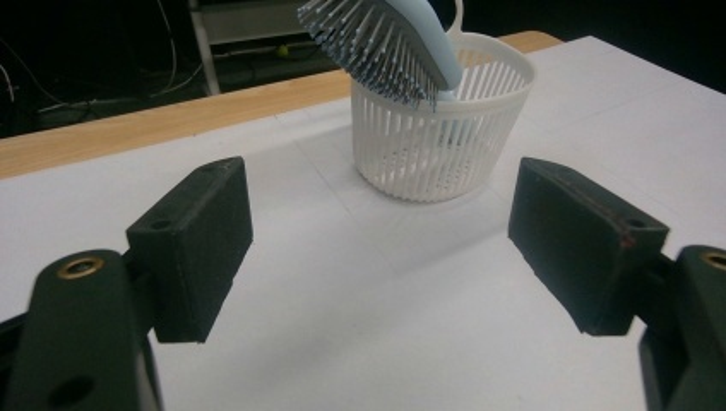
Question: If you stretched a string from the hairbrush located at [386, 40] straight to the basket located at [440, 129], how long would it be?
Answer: ~0.084 m

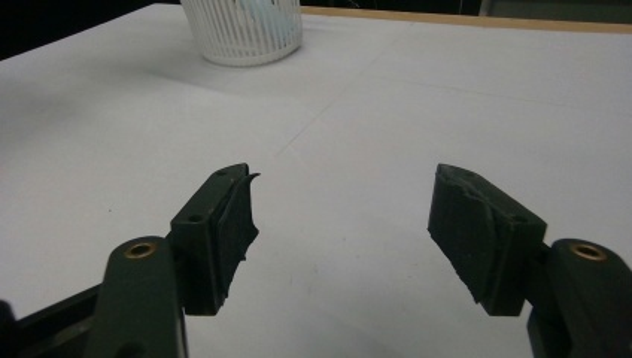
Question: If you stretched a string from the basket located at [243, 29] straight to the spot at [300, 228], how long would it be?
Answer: ~0.225 m

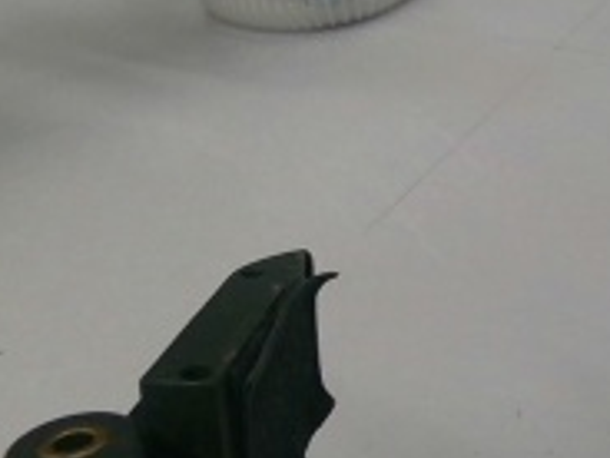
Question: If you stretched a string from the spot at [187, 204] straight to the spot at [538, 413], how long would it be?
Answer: ~0.152 m

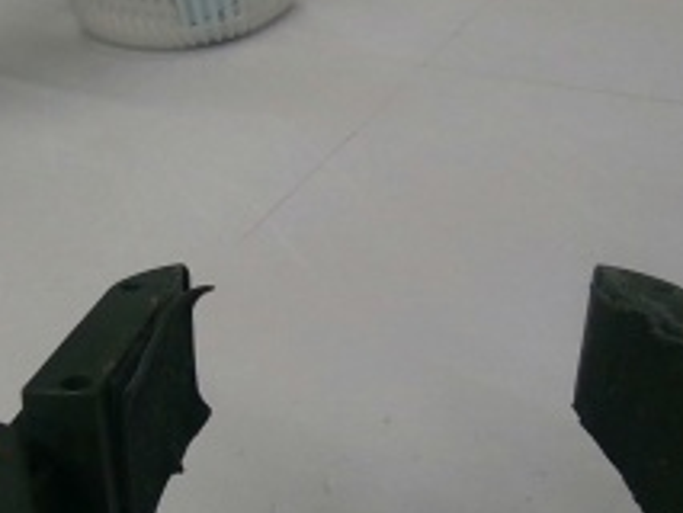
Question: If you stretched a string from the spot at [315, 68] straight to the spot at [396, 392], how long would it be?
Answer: ~0.187 m

